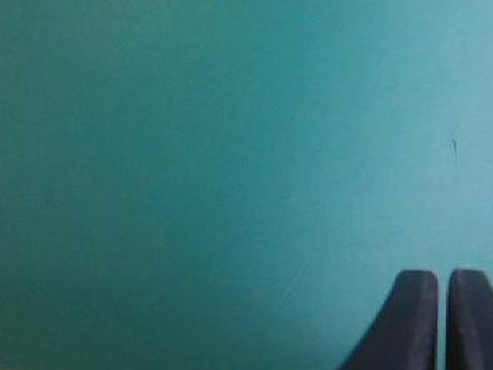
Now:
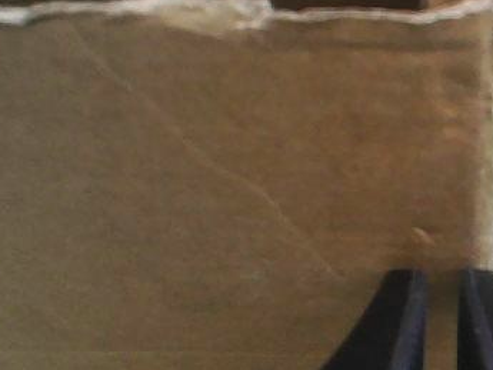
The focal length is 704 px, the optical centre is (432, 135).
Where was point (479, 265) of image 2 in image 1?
moved
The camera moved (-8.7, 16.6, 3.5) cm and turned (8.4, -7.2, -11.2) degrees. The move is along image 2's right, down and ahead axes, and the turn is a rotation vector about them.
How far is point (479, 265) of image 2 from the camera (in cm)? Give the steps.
Same point in image 1: it moved, so can't triangulate
Depth by eye: about 11.6 cm
